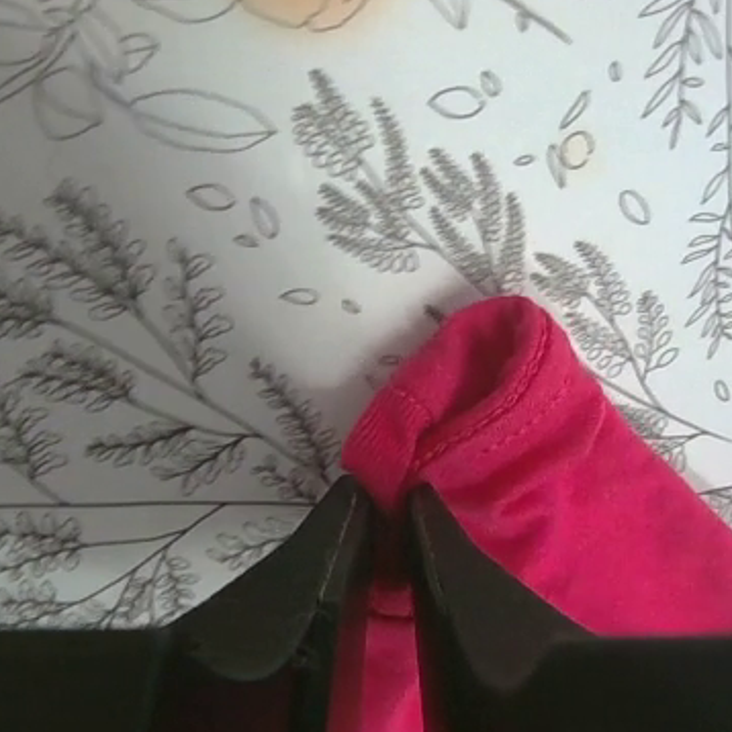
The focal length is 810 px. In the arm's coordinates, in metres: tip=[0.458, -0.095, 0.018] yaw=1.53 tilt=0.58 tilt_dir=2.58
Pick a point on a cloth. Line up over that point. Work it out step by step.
Cloth: at (495, 416)
Where the gripper would land: (383, 499)
Gap right in the image: about 0.021 m
Gap up in the image: about 0.014 m
Image right, in the arm's axes = (cos(yaw), sin(yaw)) = (cos(1.53), sin(1.53)) = (0.041, 0.999)
Image up, in the arm's axes = (-sin(yaw), cos(yaw)) = (-0.999, 0.041)
Move = gap right * image right + gap up * image up = 0.021 * (0.041, 0.999) + 0.014 * (-0.999, 0.041) = (-0.013, 0.022) m
New position = tip + move = (0.458, -0.095) + (-0.013, 0.022) = (0.445, -0.073) m
Distance to move = sqrt((-0.013)^2 + 0.022^2) = 0.026 m
Lined up to begin with (within 0.02 m)? 0.026 >= 0.02, so no
